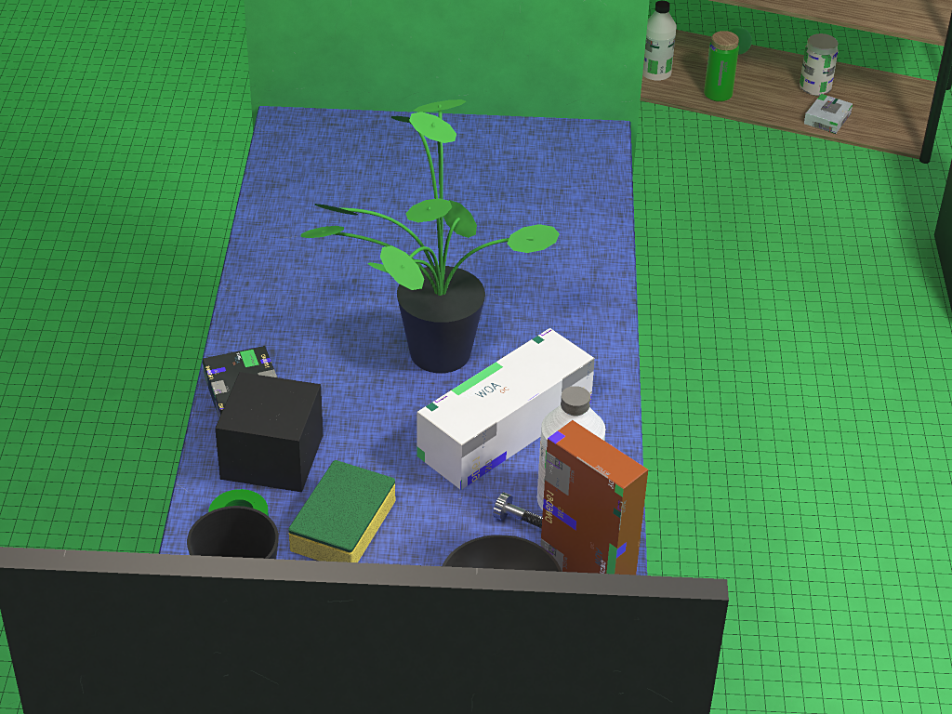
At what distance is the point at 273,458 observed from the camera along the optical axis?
200.0cm

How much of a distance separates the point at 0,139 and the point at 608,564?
227.8cm

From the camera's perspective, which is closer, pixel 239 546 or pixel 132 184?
pixel 239 546

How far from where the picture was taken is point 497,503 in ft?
6.518

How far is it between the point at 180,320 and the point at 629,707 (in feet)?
6.817

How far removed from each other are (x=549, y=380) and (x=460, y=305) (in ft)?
0.468

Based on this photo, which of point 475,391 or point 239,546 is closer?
point 239,546

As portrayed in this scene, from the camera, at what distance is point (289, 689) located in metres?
1.429

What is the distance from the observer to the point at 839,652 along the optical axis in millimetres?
2835

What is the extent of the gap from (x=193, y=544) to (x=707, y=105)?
2.310 metres

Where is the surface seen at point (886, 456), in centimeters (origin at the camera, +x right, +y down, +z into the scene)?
(68.9, 16.6, 315.2)

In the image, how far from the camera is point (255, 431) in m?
1.983

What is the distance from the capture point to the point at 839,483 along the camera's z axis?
3.101 m

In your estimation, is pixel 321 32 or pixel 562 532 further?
pixel 321 32

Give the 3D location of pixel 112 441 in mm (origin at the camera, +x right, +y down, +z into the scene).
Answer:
(-607, 141, 3140)

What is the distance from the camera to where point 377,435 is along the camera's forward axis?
82.51 inches

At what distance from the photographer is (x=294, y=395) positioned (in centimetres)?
202.6

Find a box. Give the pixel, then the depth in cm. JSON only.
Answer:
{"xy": [500, 408], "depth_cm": 203.1}
